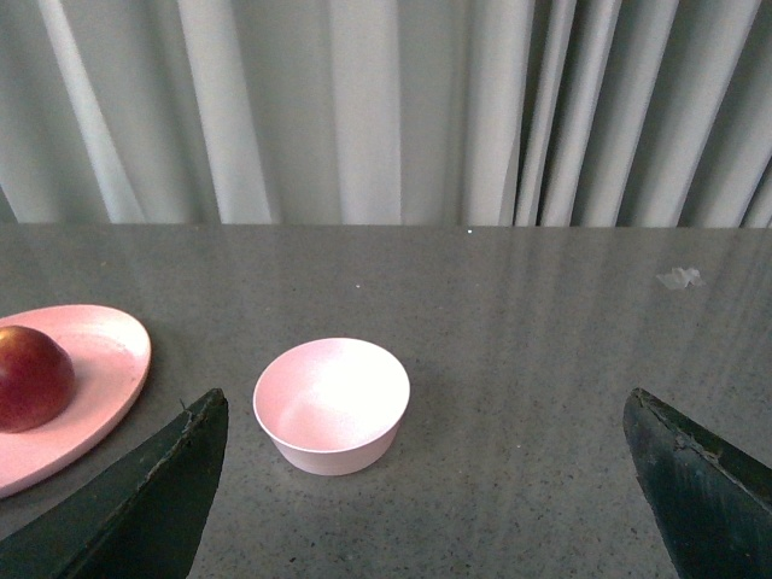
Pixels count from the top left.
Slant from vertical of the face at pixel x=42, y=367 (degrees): 18
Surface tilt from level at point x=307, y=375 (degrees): 67
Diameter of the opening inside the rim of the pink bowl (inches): 4.3
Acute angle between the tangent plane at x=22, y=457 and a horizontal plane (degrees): 2
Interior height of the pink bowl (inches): 1.7
